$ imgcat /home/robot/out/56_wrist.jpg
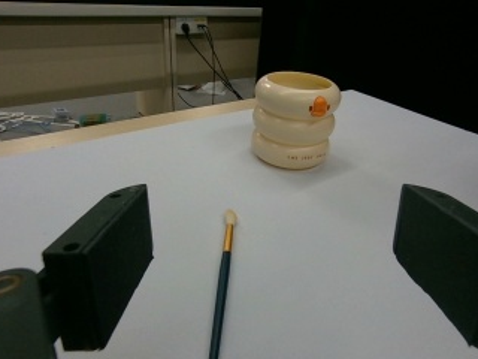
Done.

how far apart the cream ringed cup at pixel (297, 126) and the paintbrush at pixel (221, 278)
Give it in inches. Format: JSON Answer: {"estimate_in": 8}
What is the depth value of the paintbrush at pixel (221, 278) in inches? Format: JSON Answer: {"estimate_in": 10}
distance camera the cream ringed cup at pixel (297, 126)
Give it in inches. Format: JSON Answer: {"estimate_in": 15}
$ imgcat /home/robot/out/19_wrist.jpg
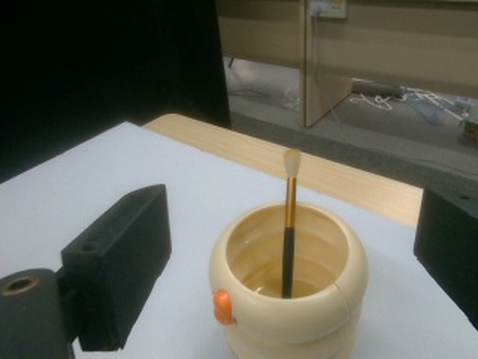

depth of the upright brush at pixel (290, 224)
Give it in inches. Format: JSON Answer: {"estimate_in": 9}
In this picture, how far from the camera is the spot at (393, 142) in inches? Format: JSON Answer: {"estimate_in": 67}
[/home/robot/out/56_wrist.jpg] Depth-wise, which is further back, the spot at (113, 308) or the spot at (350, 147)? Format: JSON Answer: {"estimate": "spot at (350, 147)"}
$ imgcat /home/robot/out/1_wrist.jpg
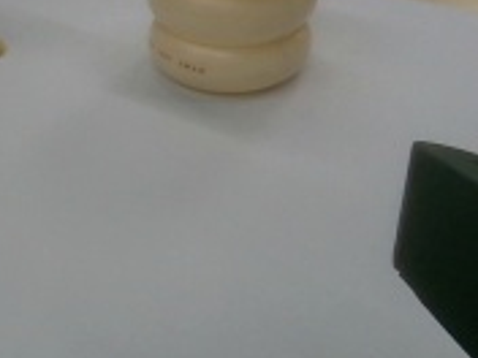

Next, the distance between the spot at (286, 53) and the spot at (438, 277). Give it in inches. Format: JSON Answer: {"estimate_in": 11}
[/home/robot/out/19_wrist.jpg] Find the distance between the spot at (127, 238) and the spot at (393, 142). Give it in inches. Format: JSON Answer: {"estimate_in": 73}
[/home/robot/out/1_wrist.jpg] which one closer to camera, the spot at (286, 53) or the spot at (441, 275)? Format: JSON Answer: {"estimate": "spot at (441, 275)"}
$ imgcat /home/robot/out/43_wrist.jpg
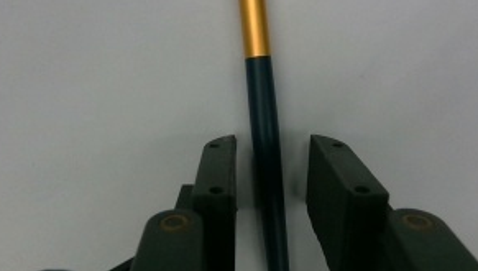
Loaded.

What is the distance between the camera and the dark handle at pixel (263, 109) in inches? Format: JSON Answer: {"estimate_in": 4}
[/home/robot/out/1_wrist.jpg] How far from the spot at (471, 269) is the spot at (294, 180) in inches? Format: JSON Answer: {"estimate_in": 9}
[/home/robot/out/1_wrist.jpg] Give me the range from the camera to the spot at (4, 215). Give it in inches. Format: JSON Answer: {"estimate_in": 11}
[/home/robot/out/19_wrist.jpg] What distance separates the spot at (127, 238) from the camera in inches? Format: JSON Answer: {"estimate_in": 3}
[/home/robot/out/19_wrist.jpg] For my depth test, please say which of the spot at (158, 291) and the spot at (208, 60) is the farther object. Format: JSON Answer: {"estimate": "spot at (208, 60)"}
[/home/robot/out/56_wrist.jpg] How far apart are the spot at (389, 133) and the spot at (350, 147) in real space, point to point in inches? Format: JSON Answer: {"estimate_in": 4}
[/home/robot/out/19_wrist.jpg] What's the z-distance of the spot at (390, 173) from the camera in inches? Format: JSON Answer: {"estimate_in": 60}
